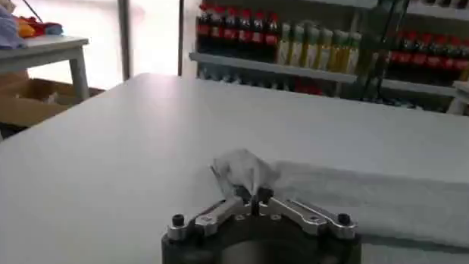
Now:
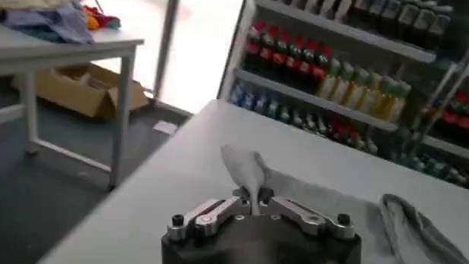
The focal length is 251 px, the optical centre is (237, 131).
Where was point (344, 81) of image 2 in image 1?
[297, 43]
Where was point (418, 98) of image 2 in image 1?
[369, 45]
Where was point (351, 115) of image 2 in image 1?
[312, 75]
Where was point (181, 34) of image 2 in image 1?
[138, 33]
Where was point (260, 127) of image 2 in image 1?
[191, 88]
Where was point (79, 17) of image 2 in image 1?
[8, 25]
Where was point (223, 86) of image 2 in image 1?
[182, 73]
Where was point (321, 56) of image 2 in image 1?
[271, 23]
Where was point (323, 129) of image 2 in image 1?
hidden
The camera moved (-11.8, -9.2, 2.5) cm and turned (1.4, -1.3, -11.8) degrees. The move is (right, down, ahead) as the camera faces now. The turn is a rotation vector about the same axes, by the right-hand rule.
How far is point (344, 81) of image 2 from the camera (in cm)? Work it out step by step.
Same point in image 1: (297, 43)
Lens distortion: small
Without the rotation = (297, 43) rotated by (-1.4, 1.3, 11.8) degrees = (319, 64)
Shift in x = 319 - 344 = -25 px
Pixels from centre = 319 - 237 = 82 px
Depth = (focal length × move right - pixels from centre × move ahead) / shift = (251 × (-11.8) - 82 × 2.5) / (-25) = (-2961.8 - 205) / (-25) = -3166.8 / (-25) = 126.7 cm
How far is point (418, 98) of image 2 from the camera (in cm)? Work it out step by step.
Same point in image 1: (369, 45)
Lens distortion: small
Without the rotation = (369, 45) rotated by (-1.4, 1.3, 11.8) degrees = (390, 80)
Shift in x = 390 - 418 = -28 px
Pixels from centre = 390 - 237 = 153 px
Depth = (focal length × move right - pixels from centre × move ahead) / shift = (251 × (-11.8) - 153 × 2.5) / (-28) = (-2961.8 - 382.5) / (-28) = -3344.3 / (-28) = 119.4 cm
